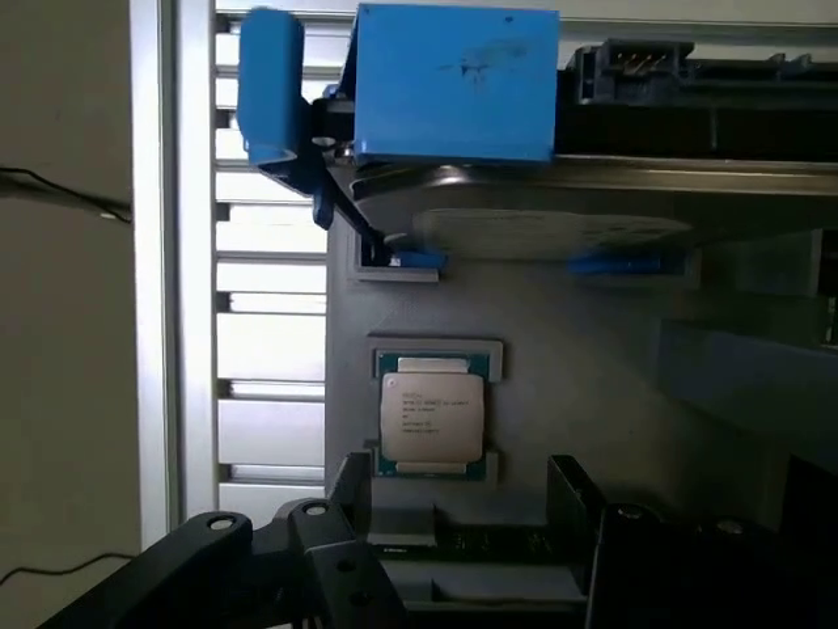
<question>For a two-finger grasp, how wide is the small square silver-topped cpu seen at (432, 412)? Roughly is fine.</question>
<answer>About 4 centimeters</answer>
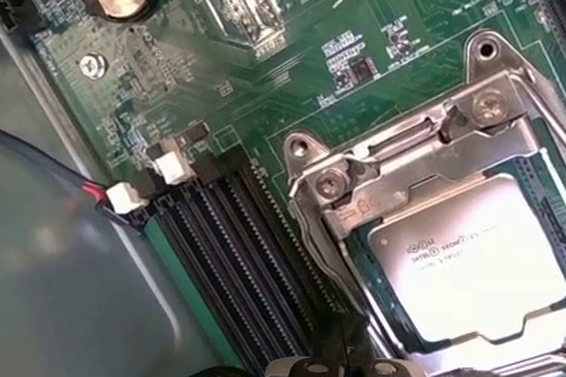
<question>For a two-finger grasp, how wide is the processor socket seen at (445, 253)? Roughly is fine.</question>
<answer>About 4 centimeters</answer>
